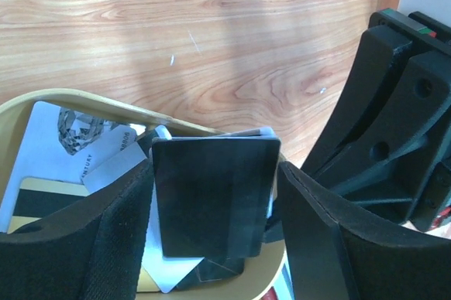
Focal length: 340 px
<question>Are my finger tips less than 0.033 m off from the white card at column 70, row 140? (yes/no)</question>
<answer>no</answer>
